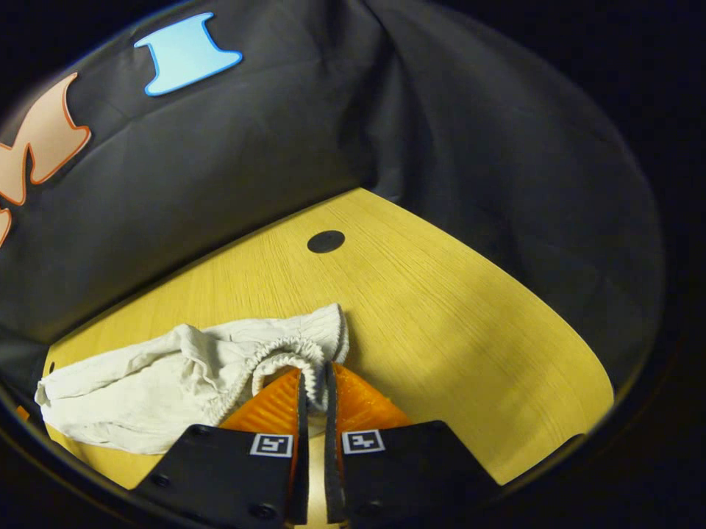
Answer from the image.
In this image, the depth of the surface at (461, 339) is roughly 18.3 centimeters.
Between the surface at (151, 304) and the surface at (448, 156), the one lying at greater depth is the surface at (448, 156).
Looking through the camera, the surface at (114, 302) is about 30.1 centimeters away.
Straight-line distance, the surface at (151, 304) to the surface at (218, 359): 25.8 centimeters.
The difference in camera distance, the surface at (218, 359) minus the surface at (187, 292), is -13.0 centimeters.
